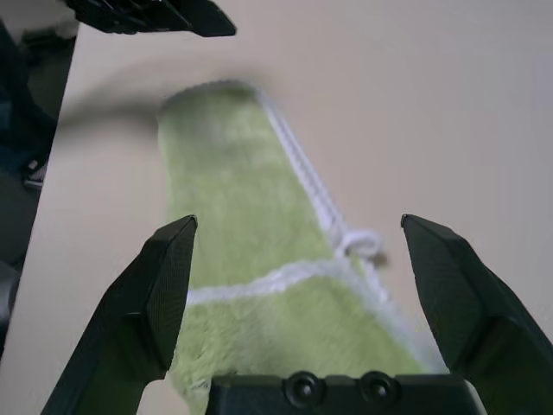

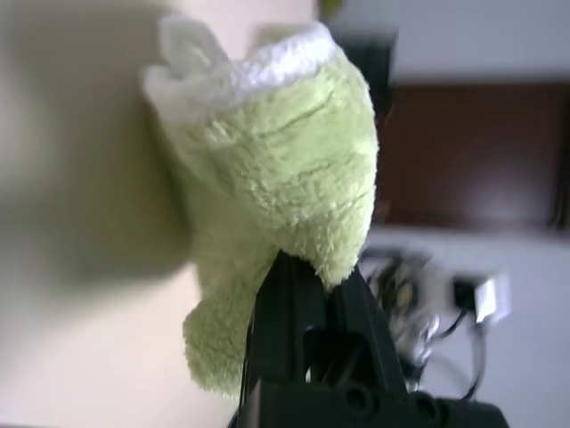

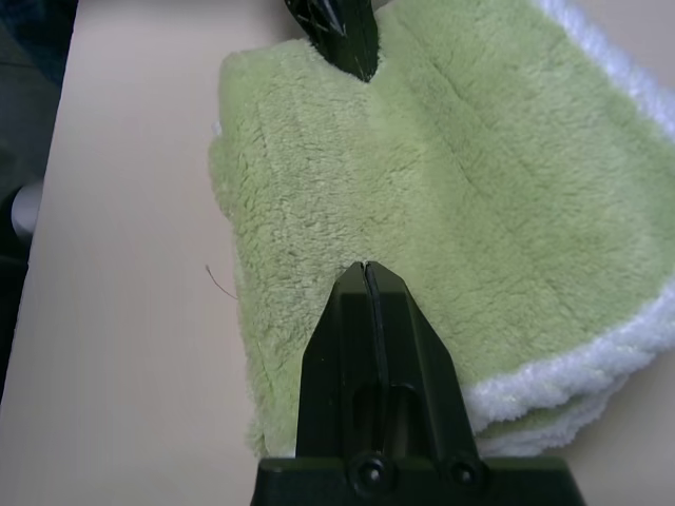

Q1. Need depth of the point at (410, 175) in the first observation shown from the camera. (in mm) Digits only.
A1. 215

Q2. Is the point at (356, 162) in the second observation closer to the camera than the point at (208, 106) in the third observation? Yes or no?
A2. Yes

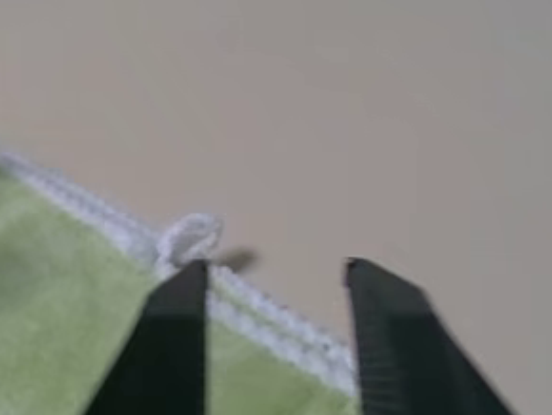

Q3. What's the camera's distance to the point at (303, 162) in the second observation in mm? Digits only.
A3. 89

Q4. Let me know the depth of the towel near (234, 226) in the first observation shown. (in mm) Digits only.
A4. 218

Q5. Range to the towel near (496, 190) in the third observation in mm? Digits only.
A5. 124

